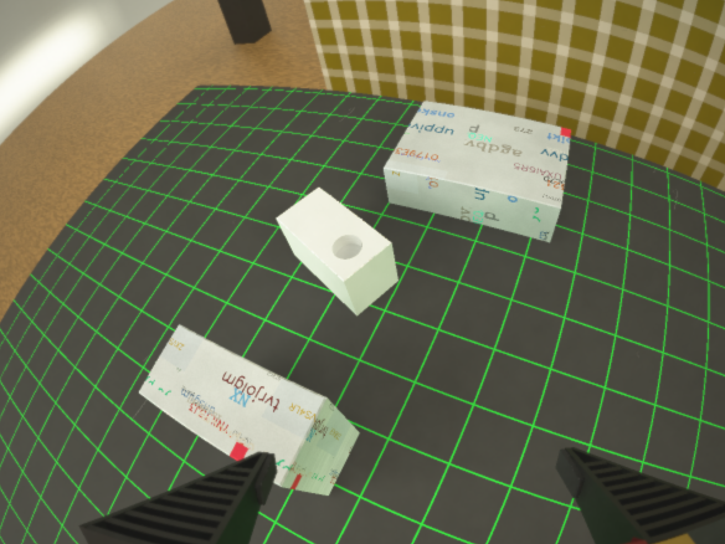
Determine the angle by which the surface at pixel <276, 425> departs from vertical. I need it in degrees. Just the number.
90
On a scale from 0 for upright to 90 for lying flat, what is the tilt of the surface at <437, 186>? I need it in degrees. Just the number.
0
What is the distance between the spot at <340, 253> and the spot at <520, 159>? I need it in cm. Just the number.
14.3
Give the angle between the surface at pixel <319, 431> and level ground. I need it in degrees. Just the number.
90
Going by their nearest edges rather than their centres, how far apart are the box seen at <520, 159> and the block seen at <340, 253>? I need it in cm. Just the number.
4.4
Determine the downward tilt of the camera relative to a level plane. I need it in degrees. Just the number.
55
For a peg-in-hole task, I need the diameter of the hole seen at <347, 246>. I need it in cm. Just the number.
1.8
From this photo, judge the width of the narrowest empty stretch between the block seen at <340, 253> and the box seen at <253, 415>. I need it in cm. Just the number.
6.7
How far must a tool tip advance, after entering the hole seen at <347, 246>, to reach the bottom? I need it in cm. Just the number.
0.9
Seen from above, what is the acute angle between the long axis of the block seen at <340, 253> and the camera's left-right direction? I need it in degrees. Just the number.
49
